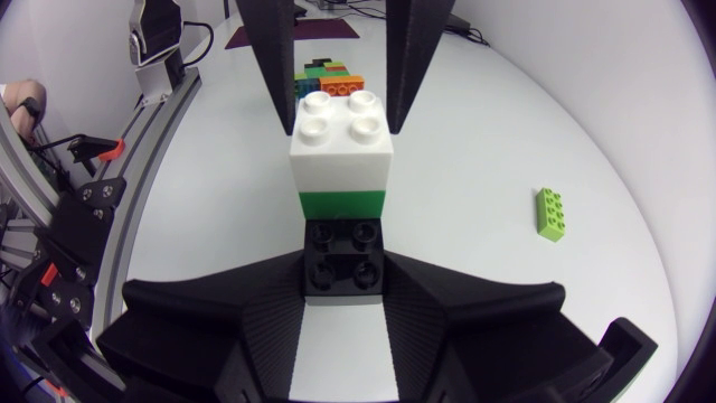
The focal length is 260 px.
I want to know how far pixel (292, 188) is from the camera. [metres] 0.248 m
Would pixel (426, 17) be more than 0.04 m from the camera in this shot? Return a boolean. True
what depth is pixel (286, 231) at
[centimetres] 21.6 cm
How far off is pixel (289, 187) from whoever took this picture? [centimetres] 24.8 cm
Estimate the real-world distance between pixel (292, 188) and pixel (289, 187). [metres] 0.004 m
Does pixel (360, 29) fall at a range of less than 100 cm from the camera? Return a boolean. True
